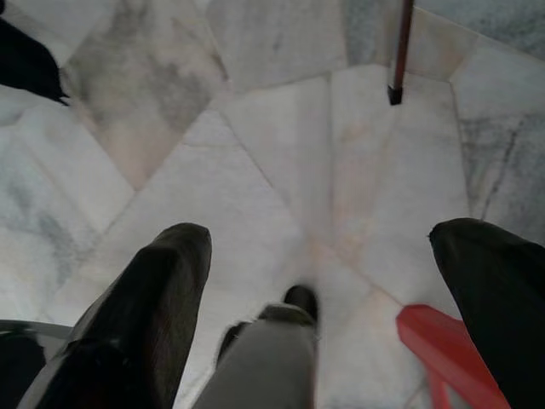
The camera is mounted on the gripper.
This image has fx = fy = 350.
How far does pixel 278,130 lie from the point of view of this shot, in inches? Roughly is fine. The distance between the lens and pixel 278,130 is 27in.
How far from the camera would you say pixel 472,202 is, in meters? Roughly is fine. The estimated depth of pixel 472,202 from the camera is 0.64m.
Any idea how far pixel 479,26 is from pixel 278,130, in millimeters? Between pixel 479,26 and pixel 278,130, the distance is 448mm.
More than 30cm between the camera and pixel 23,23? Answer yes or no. yes
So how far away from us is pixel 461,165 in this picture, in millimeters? Along the camera's viewing axis, pixel 461,165 is 653mm out.
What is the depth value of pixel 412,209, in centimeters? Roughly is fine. Relative to the camera, pixel 412,209 sits at a depth of 65cm.
